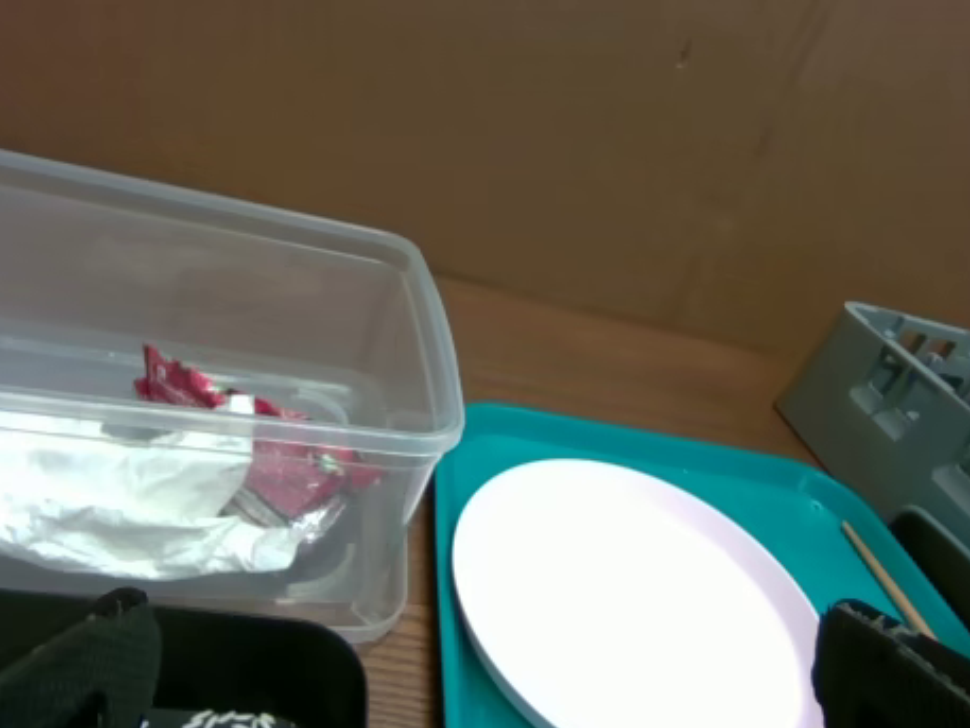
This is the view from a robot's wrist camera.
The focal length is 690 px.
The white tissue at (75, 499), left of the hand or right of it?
left
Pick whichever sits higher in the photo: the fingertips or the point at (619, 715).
the fingertips
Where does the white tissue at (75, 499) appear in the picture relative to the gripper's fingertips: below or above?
above
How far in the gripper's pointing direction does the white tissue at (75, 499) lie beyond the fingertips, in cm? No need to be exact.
13 centimetres
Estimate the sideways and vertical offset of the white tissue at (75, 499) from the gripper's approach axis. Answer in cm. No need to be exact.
left by 15 centimetres, down by 7 centimetres
